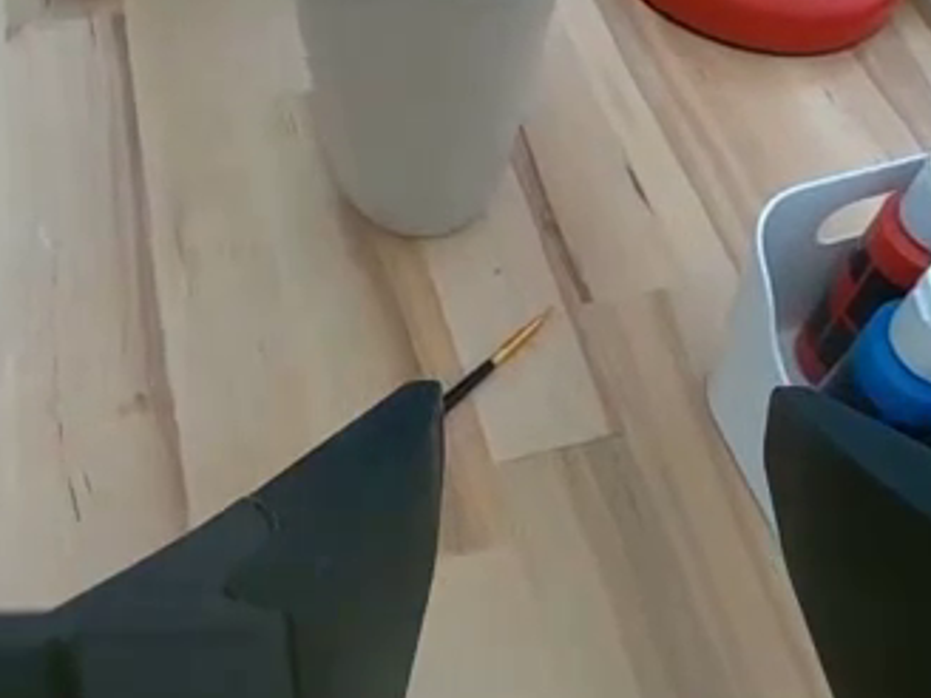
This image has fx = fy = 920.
Looking through the wrist camera, on which side of the gripper would you find the white cup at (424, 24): right or left?
(A) left
(B) right
A
Relative to the gripper, which way, right or left in the camera view, is the white cup's sideways misalignment?
(A) right
(B) left
B
